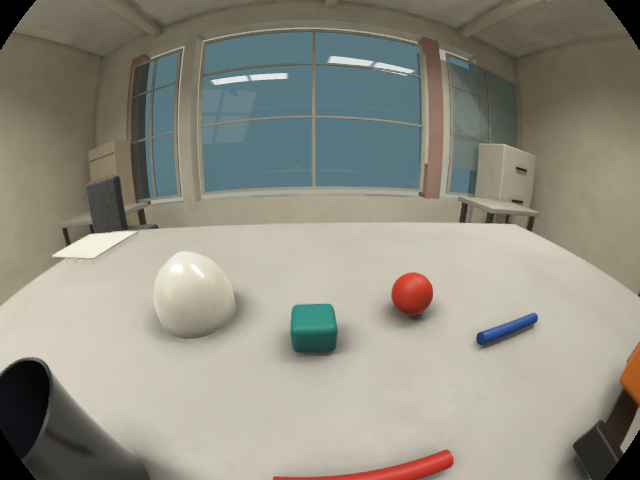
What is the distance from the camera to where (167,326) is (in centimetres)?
22.5

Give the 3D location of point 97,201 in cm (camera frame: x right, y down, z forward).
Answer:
(-167.0, -28.9, 107.1)

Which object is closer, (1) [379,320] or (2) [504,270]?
(1) [379,320]

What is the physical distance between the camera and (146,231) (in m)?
0.643

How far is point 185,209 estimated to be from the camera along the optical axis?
2.220 meters

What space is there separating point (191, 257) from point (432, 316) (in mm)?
334

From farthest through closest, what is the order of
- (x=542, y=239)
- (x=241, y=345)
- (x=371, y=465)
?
(x=542, y=239)
(x=241, y=345)
(x=371, y=465)

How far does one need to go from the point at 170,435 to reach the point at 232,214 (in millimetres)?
2366

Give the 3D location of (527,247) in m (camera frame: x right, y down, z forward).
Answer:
(0.666, 0.024, 0.501)

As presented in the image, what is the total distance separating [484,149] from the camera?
1.974 m

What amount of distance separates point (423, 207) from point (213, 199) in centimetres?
238.3

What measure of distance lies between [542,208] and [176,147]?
4551 mm

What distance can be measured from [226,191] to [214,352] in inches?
88.36

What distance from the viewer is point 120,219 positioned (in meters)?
1.145

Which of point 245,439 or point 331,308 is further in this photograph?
point 331,308

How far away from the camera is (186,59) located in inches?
62.91

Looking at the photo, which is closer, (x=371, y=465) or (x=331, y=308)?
(x=371, y=465)

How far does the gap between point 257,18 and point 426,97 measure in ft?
6.808

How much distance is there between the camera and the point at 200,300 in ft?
0.762

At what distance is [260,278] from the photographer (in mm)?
382

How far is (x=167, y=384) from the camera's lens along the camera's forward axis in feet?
0.529

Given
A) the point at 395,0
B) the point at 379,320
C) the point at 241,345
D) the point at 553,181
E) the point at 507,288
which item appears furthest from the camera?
the point at 553,181

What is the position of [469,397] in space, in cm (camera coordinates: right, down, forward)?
(14.8, 15.6, 14.8)
